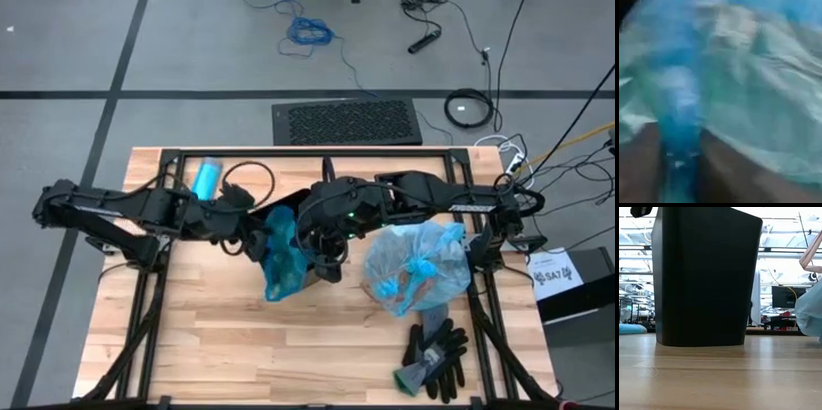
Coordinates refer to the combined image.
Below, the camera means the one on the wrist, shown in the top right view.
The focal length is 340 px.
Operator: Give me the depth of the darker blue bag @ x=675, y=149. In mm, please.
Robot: 91
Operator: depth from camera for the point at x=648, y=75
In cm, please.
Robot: 10.0
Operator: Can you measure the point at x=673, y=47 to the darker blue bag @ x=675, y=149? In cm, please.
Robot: 3.1
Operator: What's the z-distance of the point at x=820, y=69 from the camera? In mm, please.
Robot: 125
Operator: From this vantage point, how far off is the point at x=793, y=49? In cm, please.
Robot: 12.5
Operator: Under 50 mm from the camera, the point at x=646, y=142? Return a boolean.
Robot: false
